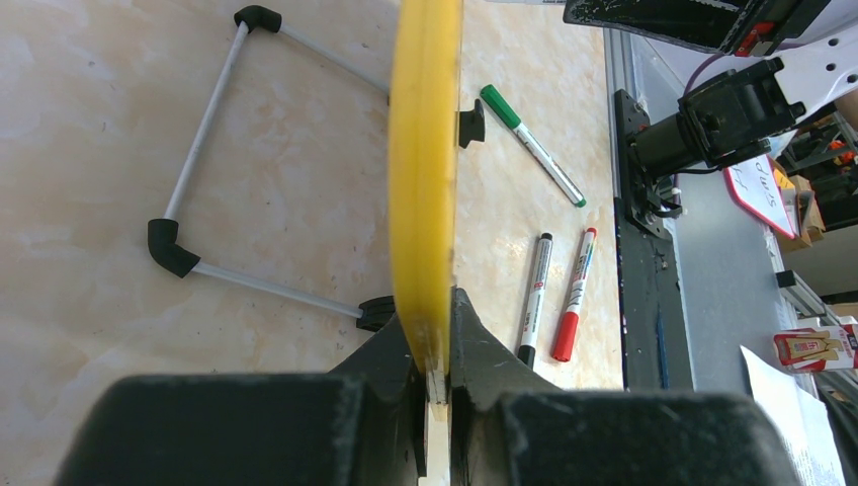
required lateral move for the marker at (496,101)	right
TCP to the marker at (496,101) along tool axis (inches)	9.5
